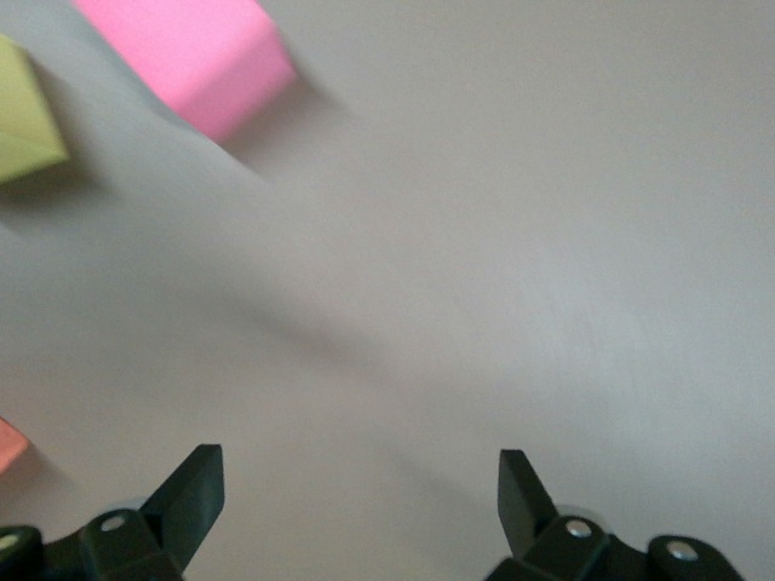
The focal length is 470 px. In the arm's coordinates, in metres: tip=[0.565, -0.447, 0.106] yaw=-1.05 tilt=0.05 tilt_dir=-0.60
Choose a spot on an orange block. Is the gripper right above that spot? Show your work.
Orange block: at (15, 436)
Where the gripper would land: (366, 388)
Offset right in the image ≈ -0.203 m
Offset up in the image ≈ -0.023 m
Image right, in the arm's axes = (cos(yaw), sin(yaw)) = (cos(-1.05), sin(-1.05)) = (0.498, -0.867)
Image up, in the arm's axes = (-sin(yaw), cos(yaw)) = (0.867, 0.498)
Move = offset right × image right + offset up × image up = -0.203 × (0.498, -0.867) + (-0.023) × (0.867, 0.498) = (-0.121, 0.165) m
Goal = tip + move = (0.565, -0.447) + (-0.121, 0.165) = (0.444, -0.282) m
Distance to move = √((-0.121)² + 0.165²) = 0.205 m
Lined up (within 0.02 m)? 0.205 ≥ 0.02, so no
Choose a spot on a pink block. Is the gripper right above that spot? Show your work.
Pink block: at (211, 57)
Where the gripper would land: (366, 388)
Offset right in the image ≈ -0.062 m
Offset up in the image ≈ 0.162 m
Image right, in the arm's axes = (cos(yaw), sin(yaw)) = (cos(-1.05), sin(-1.05)) = (0.498, -0.867)
Image up, in the arm's axes = (-sin(yaw), cos(yaw)) = (0.867, 0.498)
Move = offset right × image right + offset up × image up = -0.062 × (0.498, -0.867) + 0.162 × (0.867, 0.498) = (0.110, 0.134) m
Goal = tip + move = (0.565, -0.447) + (0.110, 0.134) = (0.675, -0.313) m
Distance to move = √(0.110² + 0.134²) = 0.173 m
Lined up (within 0.02 m)? 0.173 ≥ 0.02, so no
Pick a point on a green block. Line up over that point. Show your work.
Green block: at (30, 139)
Where the gripper would land: (366, 388)
Offset right in the image ≈ -0.163 m
Offset up in the image ≈ 0.137 m
Image right, in the arm's axes = (cos(yaw), sin(yaw)) = (cos(-1.05), sin(-1.05)) = (0.498, -0.867)
Image up, in the arm's axes = (-sin(yaw), cos(yaw)) = (0.867, 0.498)
Move = offset right × image right + offset up × image up = -0.163 × (0.498, -0.867) + 0.137 × (0.867, 0.498) = (0.038, 0.210) m
Goal = tip + move = (0.565, -0.447) + (0.038, 0.210) = (0.603, -0.237) m
Distance to move = √(0.038² + 0.210²) = 0.213 m
Lined up before moving (within 0.02 m)? 0.213 ≥ 0.02, so no
